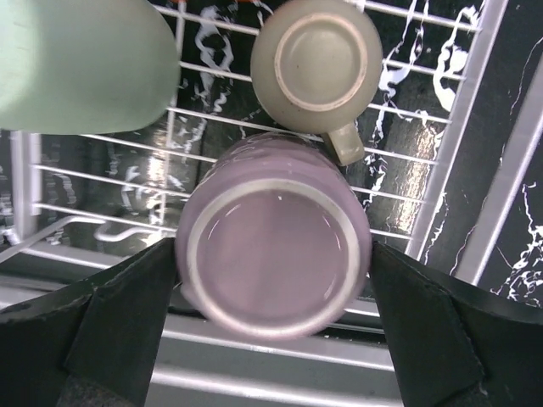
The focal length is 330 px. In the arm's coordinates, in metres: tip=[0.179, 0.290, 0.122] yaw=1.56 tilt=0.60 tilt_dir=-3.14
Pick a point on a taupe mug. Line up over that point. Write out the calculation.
Taupe mug: at (318, 64)
Where the gripper would land: (270, 250)
Error right in the picture ≈ 0.021 m
Error up in the picture ≈ 0.080 m
Picture right, in the arm's axes = (cos(yaw), sin(yaw)) = (cos(1.56), sin(1.56)) = (0.011, 1.000)
Picture up, in the arm's axes = (-sin(yaw), cos(yaw)) = (-1.000, 0.011)
Move = error right · picture right + error up · picture up = 0.021 · (0.011, 1.000) + 0.080 · (-1.000, 0.011) = (-0.080, 0.022) m
Target = tip + move = (0.179, 0.290) + (-0.080, 0.022) = (0.099, 0.312) m
Distance to move = √((-0.080)² + 0.022²) = 0.083 m
Lined up to begin with (within 0.02 m)? 0.083 ≥ 0.02, so no
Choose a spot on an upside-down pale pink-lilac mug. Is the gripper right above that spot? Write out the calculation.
Upside-down pale pink-lilac mug: at (273, 246)
Where the gripper would land: (270, 250)
Error right in the picture ≈ 0.001 m
Error up in the picture ≈ 0.010 m
Picture right, in the arm's axes = (cos(yaw), sin(yaw)) = (cos(1.56), sin(1.56)) = (0.011, 1.000)
Picture up, in the arm's axes = (-sin(yaw), cos(yaw)) = (-1.000, 0.011)
Move = error right · picture right + error up · picture up = 0.001 · (0.011, 1.000) + 0.010 · (-1.000, 0.011) = (-0.010, 0.001) m
Target = tip + move = (0.179, 0.290) + (-0.010, 0.001) = (0.169, 0.291) m
Distance to move = √((-0.010)² + 0.001²) = 0.010 m
Lined up (within 0.02 m)? 0.010 < 0.02, so yes
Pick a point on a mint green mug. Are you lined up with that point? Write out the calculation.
Mint green mug: at (81, 59)
Where the gripper would land: (270, 250)
Error right in the picture ≈ -0.061 m
Error up in the picture ≈ 0.077 m
Picture right, in the arm's axes = (cos(yaw), sin(yaw)) = (cos(1.56), sin(1.56)) = (0.011, 1.000)
Picture up, in the arm's axes = (-sin(yaw), cos(yaw)) = (-1.000, 0.011)
Move = error right · picture right + error up · picture up = -0.061 · (0.011, 1.000) + 0.077 · (-1.000, 0.011) = (-0.078, -0.060) m
Target = tip + move = (0.179, 0.290) + (-0.078, -0.060) = (0.101, 0.230) m
Distance to move = √((-0.078)² + (-0.060)²) = 0.098 m
Lined up (within 0.02 m)? 0.098 ≥ 0.02, so no
